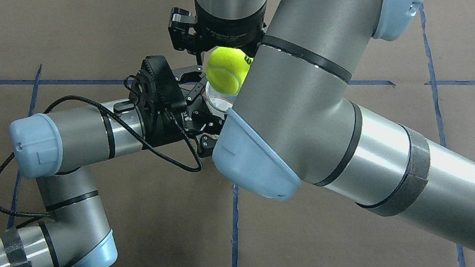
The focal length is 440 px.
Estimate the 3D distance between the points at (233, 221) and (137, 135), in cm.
28.8
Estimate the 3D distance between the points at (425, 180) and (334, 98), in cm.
10.3
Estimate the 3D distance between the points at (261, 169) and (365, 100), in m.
0.62
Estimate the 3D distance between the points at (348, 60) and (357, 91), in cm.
59.2
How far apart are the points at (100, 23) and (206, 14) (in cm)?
57.5
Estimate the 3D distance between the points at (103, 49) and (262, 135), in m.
0.71
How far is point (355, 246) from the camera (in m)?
0.79
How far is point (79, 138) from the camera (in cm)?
54.3
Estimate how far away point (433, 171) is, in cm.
35.8
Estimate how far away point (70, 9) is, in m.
0.95
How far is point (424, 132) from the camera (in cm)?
85.9
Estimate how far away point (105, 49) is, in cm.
92.8
